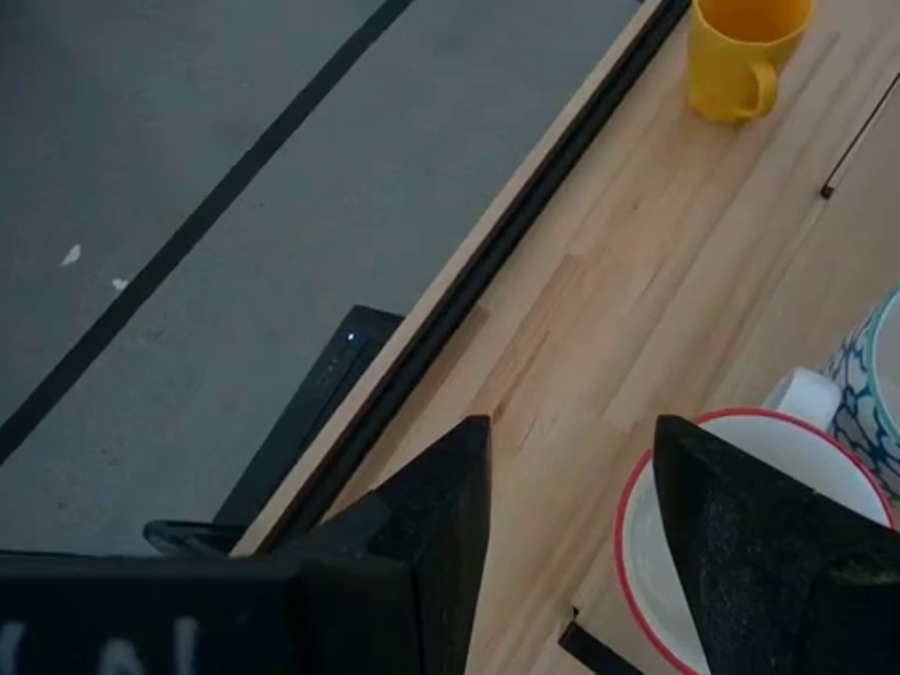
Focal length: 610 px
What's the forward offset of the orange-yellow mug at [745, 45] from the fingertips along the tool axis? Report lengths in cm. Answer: Estimated 37.8 cm.
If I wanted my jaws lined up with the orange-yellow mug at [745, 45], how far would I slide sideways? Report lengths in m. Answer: 0.143 m right.
